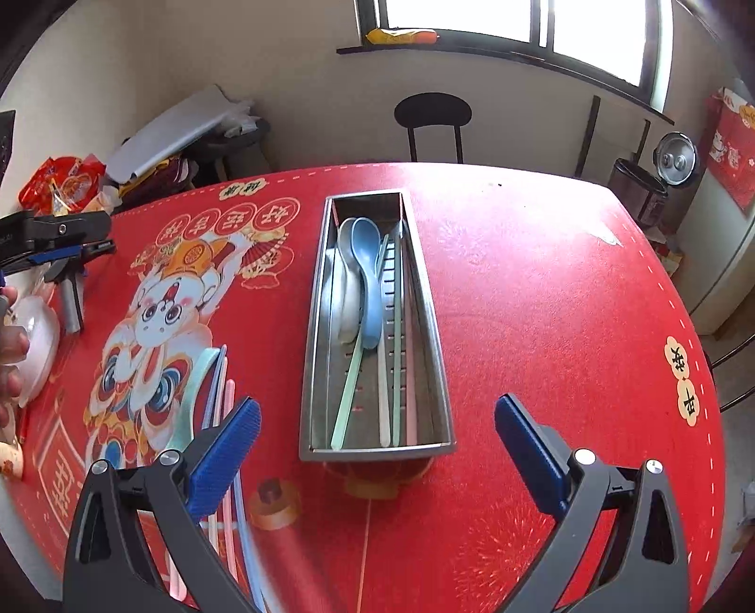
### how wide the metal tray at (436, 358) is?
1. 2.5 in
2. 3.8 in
2

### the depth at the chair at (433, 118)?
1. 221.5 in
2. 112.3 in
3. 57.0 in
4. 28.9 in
4

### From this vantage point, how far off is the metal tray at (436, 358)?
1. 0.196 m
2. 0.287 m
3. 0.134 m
1

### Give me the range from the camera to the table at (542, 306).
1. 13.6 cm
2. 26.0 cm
2

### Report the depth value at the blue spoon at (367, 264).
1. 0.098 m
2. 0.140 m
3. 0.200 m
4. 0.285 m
4

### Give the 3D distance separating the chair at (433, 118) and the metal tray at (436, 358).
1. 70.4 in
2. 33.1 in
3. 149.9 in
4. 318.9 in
2

